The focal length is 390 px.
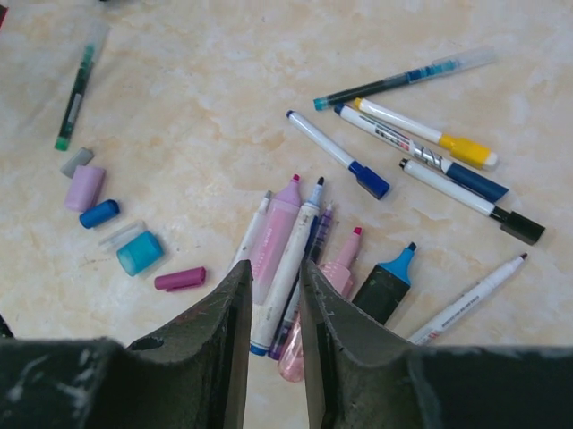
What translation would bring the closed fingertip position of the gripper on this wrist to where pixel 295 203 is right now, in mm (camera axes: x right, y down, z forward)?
(11, -30, 146)

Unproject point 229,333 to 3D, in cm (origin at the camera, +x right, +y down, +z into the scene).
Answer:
(-1.4, 2.9, 9.3)

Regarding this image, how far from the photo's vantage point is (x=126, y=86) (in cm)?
37.8

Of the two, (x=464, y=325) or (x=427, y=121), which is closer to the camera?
(x=464, y=325)

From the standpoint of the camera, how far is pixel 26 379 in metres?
0.032

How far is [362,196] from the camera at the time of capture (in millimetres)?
296

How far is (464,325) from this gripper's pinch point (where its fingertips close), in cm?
17.3

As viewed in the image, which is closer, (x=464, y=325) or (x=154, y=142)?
(x=464, y=325)

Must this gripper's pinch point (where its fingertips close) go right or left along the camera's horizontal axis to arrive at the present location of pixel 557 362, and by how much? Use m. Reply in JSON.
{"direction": "right", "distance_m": 0.028}

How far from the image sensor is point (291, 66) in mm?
341

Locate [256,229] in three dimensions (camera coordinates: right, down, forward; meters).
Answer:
(-0.023, 0.011, 0.297)

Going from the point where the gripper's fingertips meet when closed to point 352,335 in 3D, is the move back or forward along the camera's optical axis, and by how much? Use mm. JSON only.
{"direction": "back", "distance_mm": 69}

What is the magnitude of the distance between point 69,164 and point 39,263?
0.094 metres

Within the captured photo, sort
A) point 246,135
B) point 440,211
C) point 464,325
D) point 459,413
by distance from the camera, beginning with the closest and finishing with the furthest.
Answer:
point 459,413 < point 464,325 < point 440,211 < point 246,135

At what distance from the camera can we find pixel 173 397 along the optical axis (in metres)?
0.050

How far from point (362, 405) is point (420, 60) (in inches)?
12.54

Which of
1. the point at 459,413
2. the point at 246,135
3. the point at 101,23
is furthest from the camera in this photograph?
the point at 101,23

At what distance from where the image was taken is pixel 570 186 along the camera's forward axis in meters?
0.265

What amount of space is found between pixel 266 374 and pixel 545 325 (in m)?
0.190

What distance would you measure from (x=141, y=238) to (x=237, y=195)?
8.6 centimetres

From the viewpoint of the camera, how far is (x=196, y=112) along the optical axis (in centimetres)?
35.1

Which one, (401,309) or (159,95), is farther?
(159,95)

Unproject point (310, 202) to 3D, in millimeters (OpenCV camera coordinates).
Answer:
(18, -9, 292)

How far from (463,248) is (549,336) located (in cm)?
7.5

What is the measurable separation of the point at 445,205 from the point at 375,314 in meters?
0.095

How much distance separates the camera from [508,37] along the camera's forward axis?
0.994ft

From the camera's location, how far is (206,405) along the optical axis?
0.066 meters
